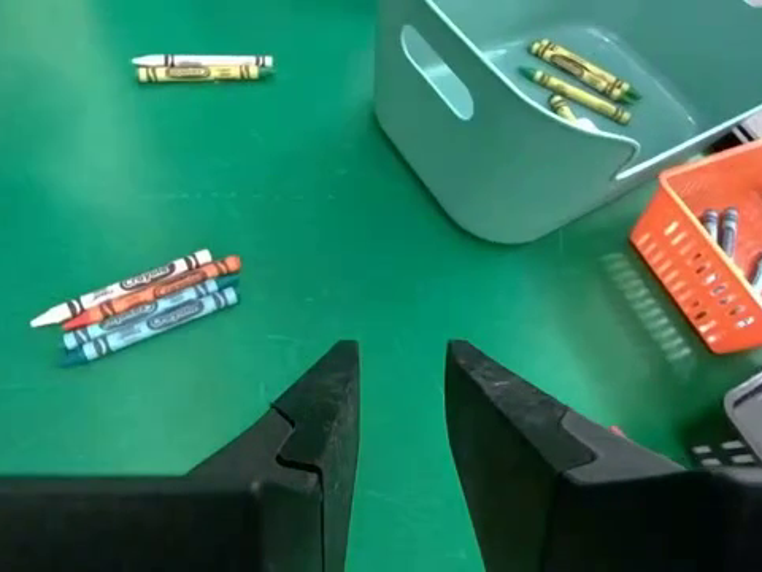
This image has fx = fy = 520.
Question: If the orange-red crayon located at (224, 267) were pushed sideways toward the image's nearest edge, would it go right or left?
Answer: Left.

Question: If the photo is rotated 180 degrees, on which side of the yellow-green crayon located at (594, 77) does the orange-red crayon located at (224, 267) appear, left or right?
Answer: Right.

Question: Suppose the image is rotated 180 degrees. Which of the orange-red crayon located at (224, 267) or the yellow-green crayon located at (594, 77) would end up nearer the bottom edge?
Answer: The yellow-green crayon.

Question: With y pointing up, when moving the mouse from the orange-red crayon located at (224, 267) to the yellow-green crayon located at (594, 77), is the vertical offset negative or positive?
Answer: Positive.

